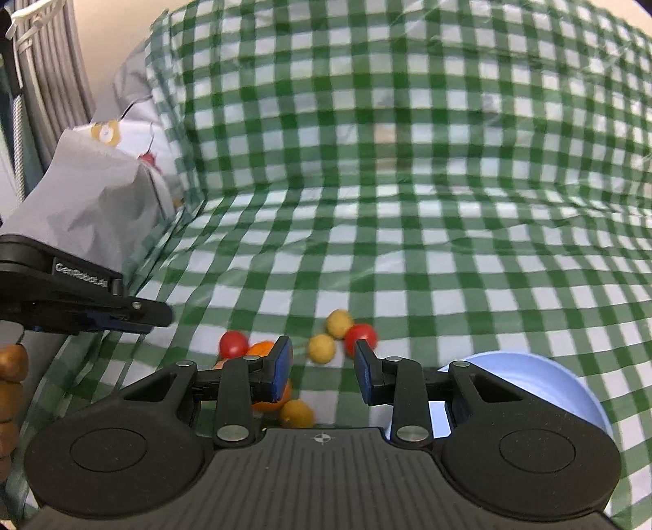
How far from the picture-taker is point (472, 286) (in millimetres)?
304

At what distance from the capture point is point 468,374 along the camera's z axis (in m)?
0.08

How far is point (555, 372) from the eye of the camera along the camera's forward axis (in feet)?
0.63

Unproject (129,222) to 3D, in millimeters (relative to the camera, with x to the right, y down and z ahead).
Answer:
(-284, -75, 381)

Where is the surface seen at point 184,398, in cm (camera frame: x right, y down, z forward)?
(-3.8, 3.4, 7.2)

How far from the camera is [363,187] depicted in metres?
0.48

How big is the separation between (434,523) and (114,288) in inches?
6.74

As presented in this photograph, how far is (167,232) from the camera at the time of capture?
44.1 cm

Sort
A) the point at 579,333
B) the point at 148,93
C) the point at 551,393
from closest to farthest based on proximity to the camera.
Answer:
1. the point at 551,393
2. the point at 579,333
3. the point at 148,93

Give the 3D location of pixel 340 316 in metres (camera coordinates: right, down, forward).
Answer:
(0.017, 0.040, 0.285)

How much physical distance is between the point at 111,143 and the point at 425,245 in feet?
1.85

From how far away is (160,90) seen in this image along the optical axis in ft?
1.33

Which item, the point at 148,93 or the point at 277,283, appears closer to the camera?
the point at 277,283

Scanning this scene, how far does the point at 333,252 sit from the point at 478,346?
0.661 ft

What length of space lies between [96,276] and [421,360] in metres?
0.26

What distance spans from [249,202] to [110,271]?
15.09 inches

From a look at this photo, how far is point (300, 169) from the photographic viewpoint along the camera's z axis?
1.611ft

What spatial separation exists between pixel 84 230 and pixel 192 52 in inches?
14.21

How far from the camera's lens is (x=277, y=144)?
1.558ft

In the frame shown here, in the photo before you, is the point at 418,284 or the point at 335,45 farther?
the point at 335,45

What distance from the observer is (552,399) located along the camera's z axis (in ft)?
0.62

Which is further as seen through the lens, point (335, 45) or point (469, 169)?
point (469, 169)

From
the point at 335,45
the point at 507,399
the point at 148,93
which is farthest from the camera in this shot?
the point at 148,93
